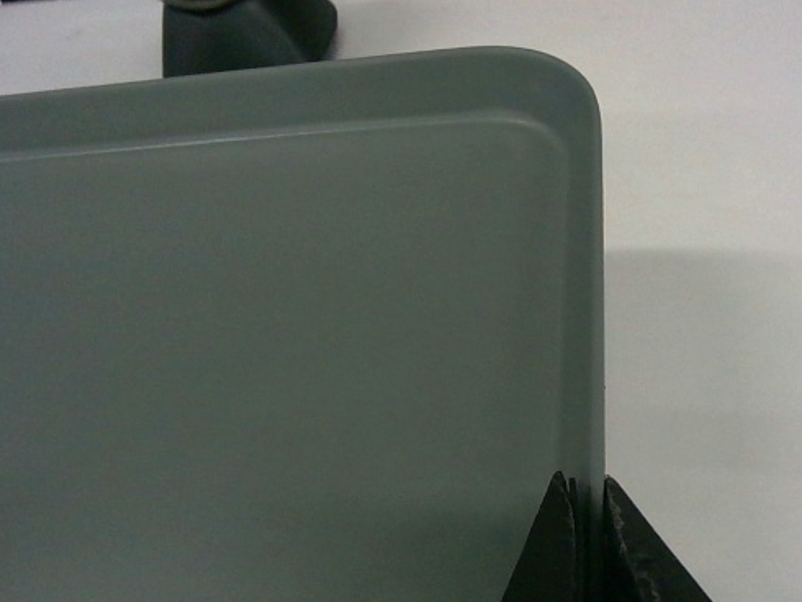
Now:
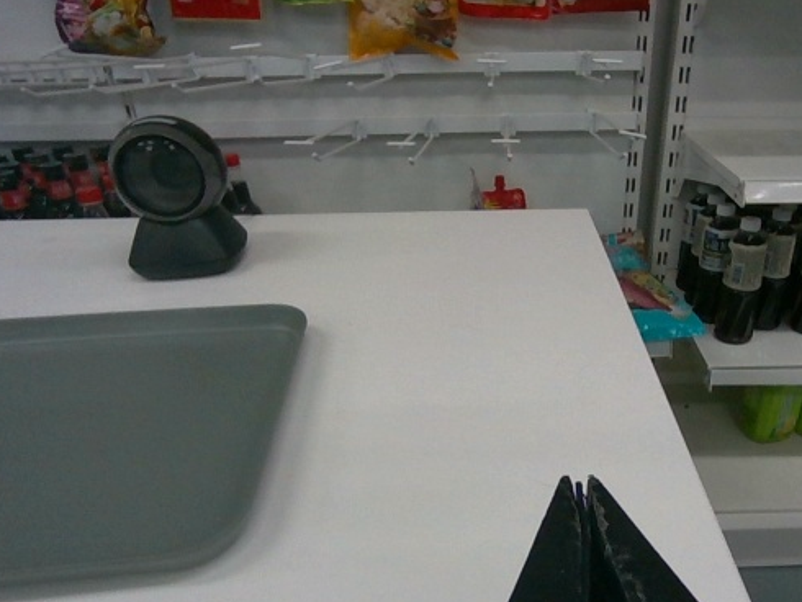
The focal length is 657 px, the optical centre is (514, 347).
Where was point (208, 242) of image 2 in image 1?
[273, 38]
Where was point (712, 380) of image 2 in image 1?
out of view
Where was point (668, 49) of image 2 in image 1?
out of view
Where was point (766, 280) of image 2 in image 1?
out of view
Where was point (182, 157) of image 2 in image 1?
out of view
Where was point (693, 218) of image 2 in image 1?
out of view
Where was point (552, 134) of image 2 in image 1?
out of view
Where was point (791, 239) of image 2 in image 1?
out of view
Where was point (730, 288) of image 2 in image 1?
out of view
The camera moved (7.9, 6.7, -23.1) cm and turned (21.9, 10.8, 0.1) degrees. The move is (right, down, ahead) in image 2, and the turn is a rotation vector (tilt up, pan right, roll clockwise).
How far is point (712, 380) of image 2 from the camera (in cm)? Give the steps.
Same point in image 1: out of view, so can't triangulate
Depth by eye ≈ 104.5 cm
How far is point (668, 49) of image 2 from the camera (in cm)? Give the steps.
Same point in image 1: out of view, so can't triangulate
Depth by eye ≈ 114.3 cm
